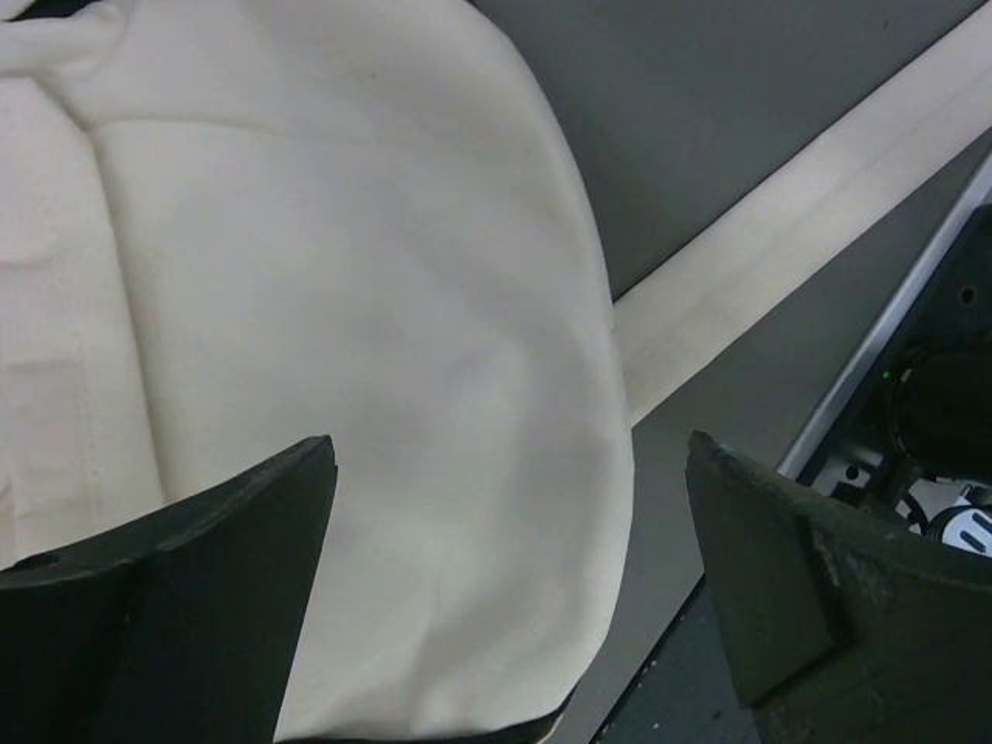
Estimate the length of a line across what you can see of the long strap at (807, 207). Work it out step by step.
Physical size ≈ 4.8 cm
Endpoints: (777, 171), (842, 250)
Apparent size = √((842 - 777)² + (250 - 171)²) = 102 px
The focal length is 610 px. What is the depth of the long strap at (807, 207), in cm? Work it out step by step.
Distance = focal length × physical size / apparent size = 610 × 4.8 / 102 = 28.7 cm
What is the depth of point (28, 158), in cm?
18.8
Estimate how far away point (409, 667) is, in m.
0.229
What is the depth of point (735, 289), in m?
0.272
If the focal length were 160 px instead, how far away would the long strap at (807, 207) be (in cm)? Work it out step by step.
Distance = focal length × physical size / apparent size = 160 × 4.8 / 102 = 7.5 cm
